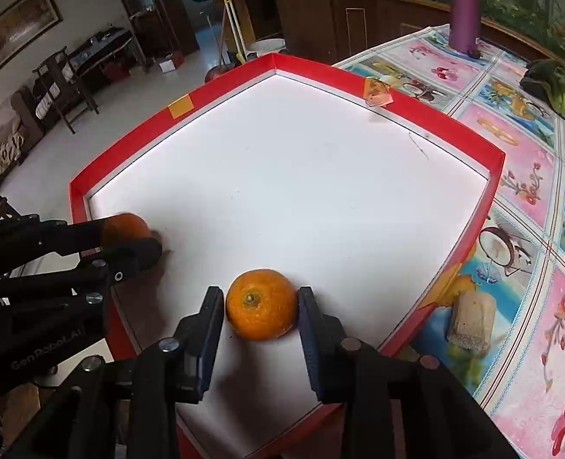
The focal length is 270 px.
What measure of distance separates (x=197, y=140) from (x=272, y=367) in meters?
0.19

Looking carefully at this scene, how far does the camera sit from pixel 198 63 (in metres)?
2.44

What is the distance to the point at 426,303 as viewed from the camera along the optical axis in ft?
0.33

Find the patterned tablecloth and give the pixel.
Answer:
(532, 175)

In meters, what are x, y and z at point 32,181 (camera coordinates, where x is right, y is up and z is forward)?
(-2.590, 0.496, 1.838)

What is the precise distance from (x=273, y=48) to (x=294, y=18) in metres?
0.29

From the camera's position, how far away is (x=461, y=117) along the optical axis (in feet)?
0.70

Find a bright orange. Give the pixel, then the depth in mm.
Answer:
(261,303), 103 mm

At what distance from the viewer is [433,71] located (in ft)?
0.90

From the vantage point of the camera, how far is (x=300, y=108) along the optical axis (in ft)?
0.74

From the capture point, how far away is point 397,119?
19.9cm

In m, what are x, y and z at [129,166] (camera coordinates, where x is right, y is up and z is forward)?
(-0.144, 0.060, 0.219)

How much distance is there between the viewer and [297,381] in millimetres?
109

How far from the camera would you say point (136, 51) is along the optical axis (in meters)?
2.49

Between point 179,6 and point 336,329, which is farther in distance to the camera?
point 179,6

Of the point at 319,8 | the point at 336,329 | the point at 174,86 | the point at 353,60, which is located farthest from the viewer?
the point at 174,86

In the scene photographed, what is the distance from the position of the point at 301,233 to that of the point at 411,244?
0.07 meters

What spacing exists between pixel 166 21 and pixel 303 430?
3.79 meters

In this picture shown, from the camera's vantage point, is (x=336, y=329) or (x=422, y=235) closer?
(x=336, y=329)
